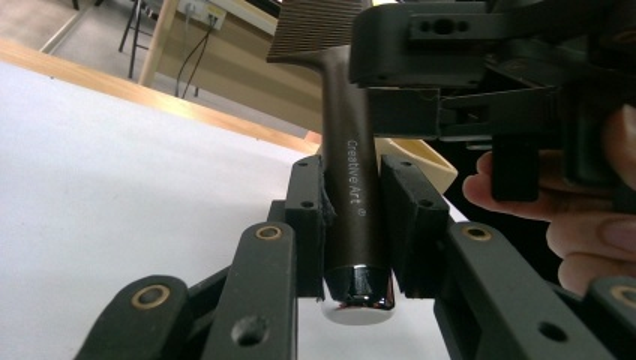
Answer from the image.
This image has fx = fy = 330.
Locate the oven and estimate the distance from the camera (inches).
This photo doesn't show any oven.
If I drew a straight line from point x=26, y=318 to point x=179, y=138, how long would it be?
7.9 in
Give the depth of the dark comb relative to the camera.
3.7 in
